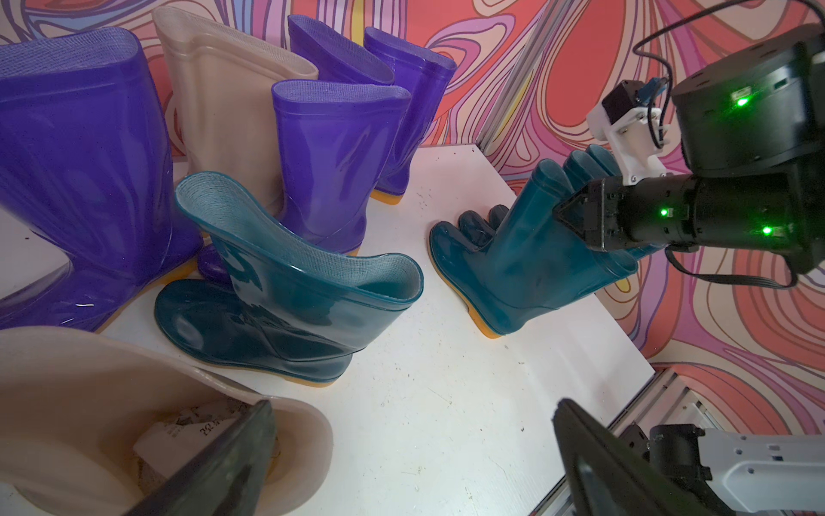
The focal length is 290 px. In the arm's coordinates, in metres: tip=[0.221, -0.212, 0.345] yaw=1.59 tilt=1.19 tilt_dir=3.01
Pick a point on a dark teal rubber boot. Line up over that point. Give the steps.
Dark teal rubber boot: pixel (534, 269)
Going straight down, the gripper lands at: (315, 483)
Error right in the picture: about 0.251 m
Error up in the picture: about 0.234 m
Picture right, in the arm's axes = (cos(yaw), sin(yaw)) = (cos(1.59), sin(1.59)) = (-0.019, 1.000)
Picture up, in the arm's axes = (-sin(yaw), cos(yaw)) = (-1.000, -0.019)
Move = error right * picture right + error up * picture up = 0.251 * (-0.019, 1.000) + 0.234 * (-1.000, -0.019) = (-0.239, 0.247) m
Target = tip + move = (0.221, -0.212) + (-0.239, 0.247) = (-0.018, 0.035) m
Length of the move = sqrt((-0.239)^2 + 0.247^2) = 0.344 m
Lined up before moving (within 0.02 m)? 0.344 >= 0.02, so no
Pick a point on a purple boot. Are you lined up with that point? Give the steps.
Purple boot: pixel (84, 138)
Going straight down, the gripper lands at: (315, 483)
Error right in the picture: about -0.242 m
Error up in the picture: about 0.193 m
Picture right, in the arm's axes = (cos(yaw), sin(yaw)) = (cos(1.59), sin(1.59)) = (-0.019, 1.000)
Picture up, in the arm's axes = (-sin(yaw), cos(yaw)) = (-1.000, -0.019)
Move = error right * picture right + error up * picture up = -0.242 * (-0.019, 1.000) + 0.193 * (-1.000, -0.019) = (-0.188, -0.246) m
Target = tip + move = (0.221, -0.212) + (-0.188, -0.246) = (0.033, -0.458) m
Length of the move = sqrt((-0.188)^2 + (-0.246)^2) = 0.310 m
Lined up (within 0.02 m)? 0.310 >= 0.02, so no
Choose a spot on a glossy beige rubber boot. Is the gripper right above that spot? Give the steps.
Glossy beige rubber boot: pixel (227, 67)
Going straight down, the gripper lands at: (315, 483)
Error right in the picture: about -0.184 m
Error up in the picture: about 0.322 m
Picture right, in the arm's axes = (cos(yaw), sin(yaw)) = (cos(1.59), sin(1.59)) = (-0.019, 1.000)
Picture up, in the arm's axes = (-sin(yaw), cos(yaw)) = (-1.000, -0.019)
Move = error right * picture right + error up * picture up = -0.184 * (-0.019, 1.000) + 0.322 * (-1.000, -0.019) = (-0.319, -0.190) m
Target = tip + move = (0.221, -0.212) + (-0.319, -0.190) = (-0.098, -0.402) m
Length of the move = sqrt((-0.319)^2 + (-0.190)^2) = 0.371 m
Lined up (within 0.02 m)? 0.371 >= 0.02, so no
